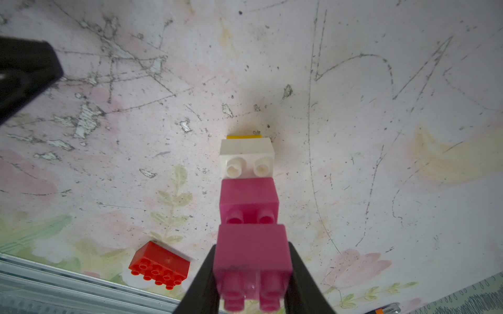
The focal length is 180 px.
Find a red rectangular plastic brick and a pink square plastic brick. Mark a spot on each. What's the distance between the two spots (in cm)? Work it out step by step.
Red rectangular plastic brick: pixel (161, 266), depth ~ 21.3 cm
Pink square plastic brick: pixel (249, 196), depth ~ 9.4 cm
Difference across the image ~ 15.0 cm
Depth difference = 21.3 - 9.4 = 11.9 cm
Total distance = sqrt(difference across the image**2 + depth difference**2) = sqrt(15.0**2 + 11.9**2) = 19.1 cm
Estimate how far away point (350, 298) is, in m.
0.328
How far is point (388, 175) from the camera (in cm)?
18.9
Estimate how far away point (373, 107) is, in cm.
15.2
